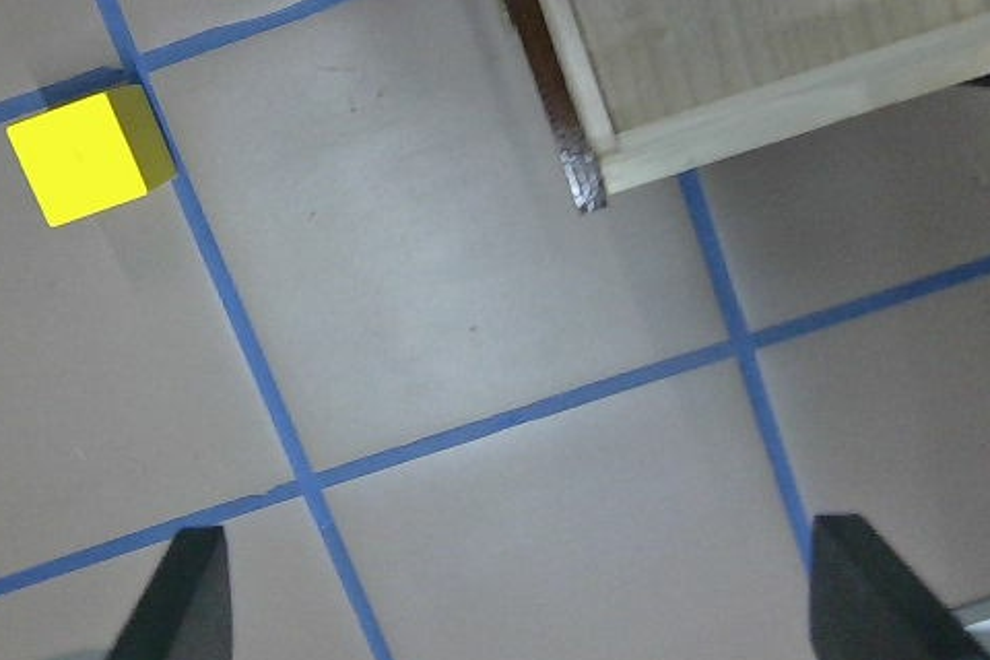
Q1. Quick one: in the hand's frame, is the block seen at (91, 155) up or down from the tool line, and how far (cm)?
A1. Go 4.7 centimeters up.

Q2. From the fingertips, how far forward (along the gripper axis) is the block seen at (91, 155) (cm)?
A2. 27.2 centimeters.

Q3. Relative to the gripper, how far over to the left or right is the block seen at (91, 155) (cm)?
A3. Close to 16.9 centimeters to the left.

